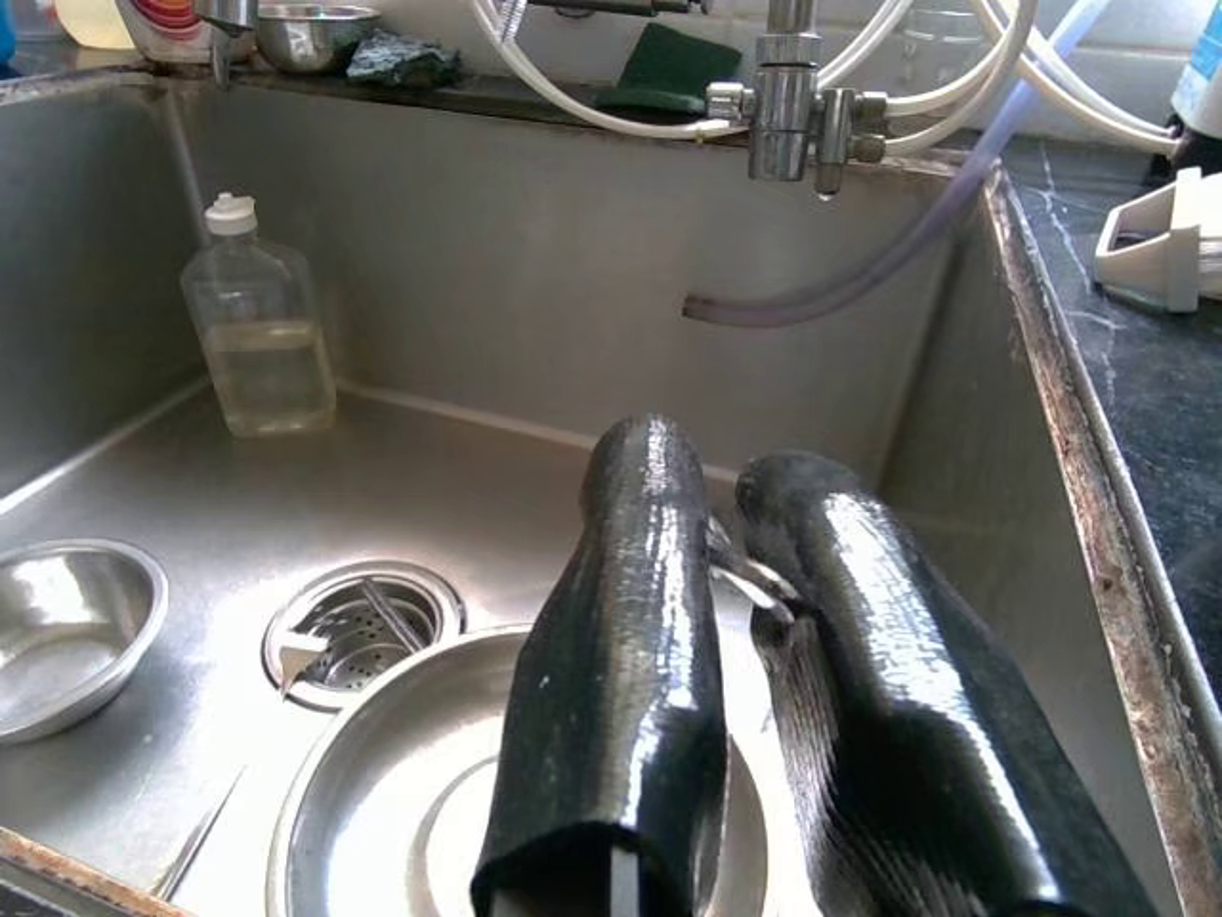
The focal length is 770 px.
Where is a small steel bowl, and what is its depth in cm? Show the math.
Location: (58, 631)
Edge pixels: (84, 539), (84, 719)
Apparent size = 719 - 539 = 180 px
Physical size ≈ 9.5 cm
Distance from the camera = focal length × physical size / apparent size = 770 × 9.5 / 180 = 40.6 cm
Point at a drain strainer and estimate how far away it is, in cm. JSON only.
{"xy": [363, 619], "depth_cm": 43.2}
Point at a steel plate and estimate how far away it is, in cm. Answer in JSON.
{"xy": [384, 784], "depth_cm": 33.4}
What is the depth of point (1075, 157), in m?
0.35
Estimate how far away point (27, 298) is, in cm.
46.2
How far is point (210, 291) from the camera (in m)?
0.50
